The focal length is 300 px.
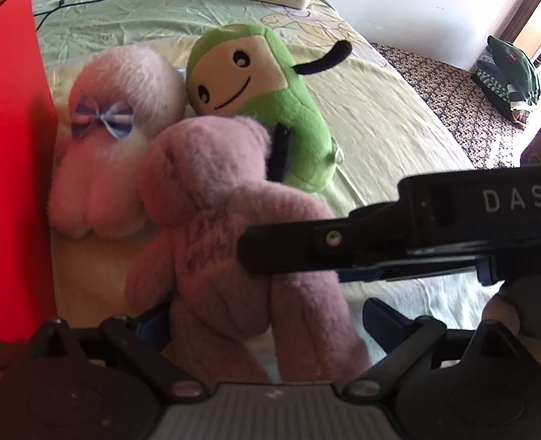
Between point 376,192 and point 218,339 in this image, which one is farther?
point 376,192

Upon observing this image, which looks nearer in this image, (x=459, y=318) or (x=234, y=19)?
(x=459, y=318)

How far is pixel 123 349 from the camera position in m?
0.073

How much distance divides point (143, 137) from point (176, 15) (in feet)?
0.916

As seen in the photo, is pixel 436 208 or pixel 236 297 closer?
pixel 436 208

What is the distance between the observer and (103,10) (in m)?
0.308

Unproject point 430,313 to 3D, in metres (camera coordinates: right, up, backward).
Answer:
(0.107, -0.063, -0.175)

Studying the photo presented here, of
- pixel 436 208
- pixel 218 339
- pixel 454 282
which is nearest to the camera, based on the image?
pixel 436 208

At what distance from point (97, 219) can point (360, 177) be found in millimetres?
184

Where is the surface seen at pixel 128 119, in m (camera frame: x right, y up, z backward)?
(-0.077, 0.055, -0.145)

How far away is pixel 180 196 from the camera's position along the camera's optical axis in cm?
12.1

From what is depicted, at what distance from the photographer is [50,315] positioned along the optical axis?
0.123m

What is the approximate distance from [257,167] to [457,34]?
107.3 cm

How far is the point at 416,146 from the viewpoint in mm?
266

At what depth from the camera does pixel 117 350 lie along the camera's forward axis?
0.247 feet

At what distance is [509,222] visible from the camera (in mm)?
58

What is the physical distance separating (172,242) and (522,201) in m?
0.128

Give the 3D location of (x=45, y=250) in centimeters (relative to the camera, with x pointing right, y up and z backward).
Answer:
(-13.1, -1.7, -13.9)

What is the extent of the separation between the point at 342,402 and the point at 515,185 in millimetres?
68

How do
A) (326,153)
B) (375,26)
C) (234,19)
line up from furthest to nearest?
(375,26) → (234,19) → (326,153)

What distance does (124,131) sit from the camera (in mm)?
145

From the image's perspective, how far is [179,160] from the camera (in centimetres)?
11.9

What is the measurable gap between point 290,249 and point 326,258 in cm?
1.3
